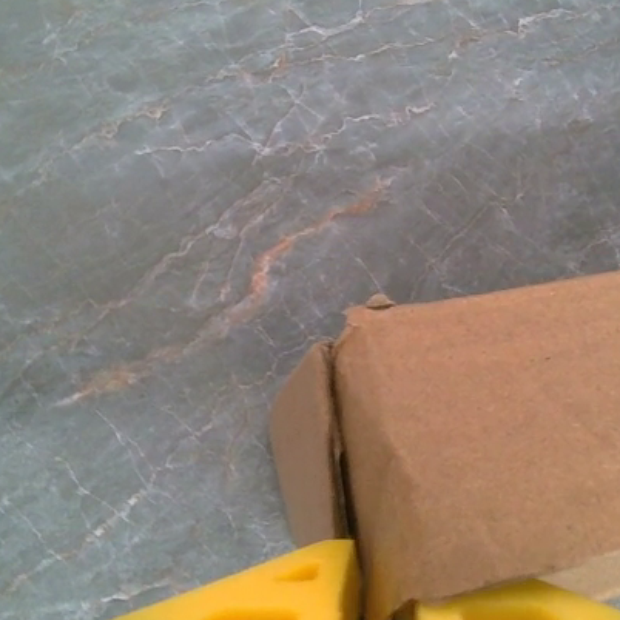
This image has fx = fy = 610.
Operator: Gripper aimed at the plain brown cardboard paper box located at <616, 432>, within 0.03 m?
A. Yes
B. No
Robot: B. No
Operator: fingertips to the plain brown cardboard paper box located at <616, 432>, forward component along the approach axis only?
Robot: 6 mm.
